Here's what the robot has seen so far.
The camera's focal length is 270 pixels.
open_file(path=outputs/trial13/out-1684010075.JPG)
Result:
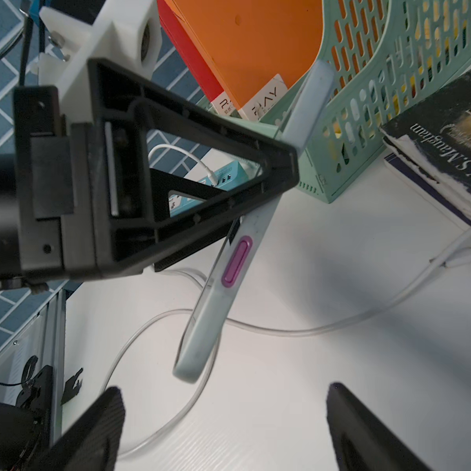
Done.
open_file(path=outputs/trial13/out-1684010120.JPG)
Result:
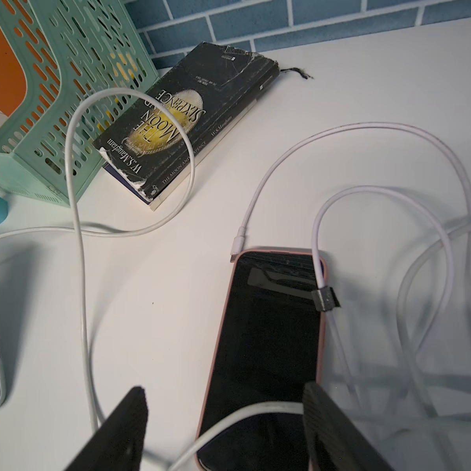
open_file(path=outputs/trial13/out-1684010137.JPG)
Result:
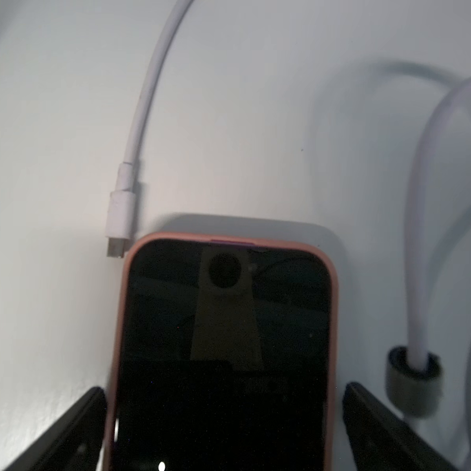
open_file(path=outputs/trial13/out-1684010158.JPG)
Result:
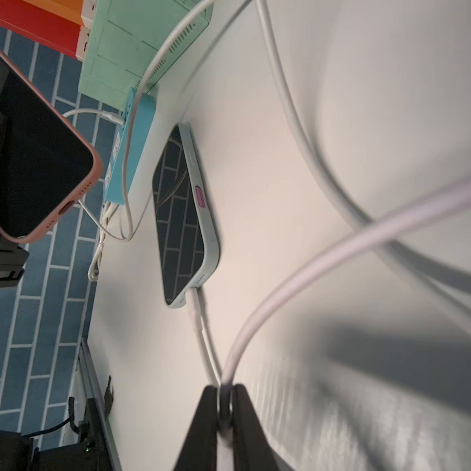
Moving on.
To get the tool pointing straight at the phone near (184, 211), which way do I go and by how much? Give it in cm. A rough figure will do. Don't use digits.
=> left by three centimetres, then up by two centimetres
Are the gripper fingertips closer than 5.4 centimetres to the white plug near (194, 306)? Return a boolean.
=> false
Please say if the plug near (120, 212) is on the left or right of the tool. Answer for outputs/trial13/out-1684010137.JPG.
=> left
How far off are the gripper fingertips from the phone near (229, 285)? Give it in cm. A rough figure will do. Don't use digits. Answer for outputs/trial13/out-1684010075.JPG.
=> four centimetres
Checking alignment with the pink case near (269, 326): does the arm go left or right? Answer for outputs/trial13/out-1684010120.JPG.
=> right
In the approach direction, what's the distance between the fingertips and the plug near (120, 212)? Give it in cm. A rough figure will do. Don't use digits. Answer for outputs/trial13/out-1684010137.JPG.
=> three centimetres
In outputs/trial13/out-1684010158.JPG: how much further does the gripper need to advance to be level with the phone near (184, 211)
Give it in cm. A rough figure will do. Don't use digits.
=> thirteen centimetres
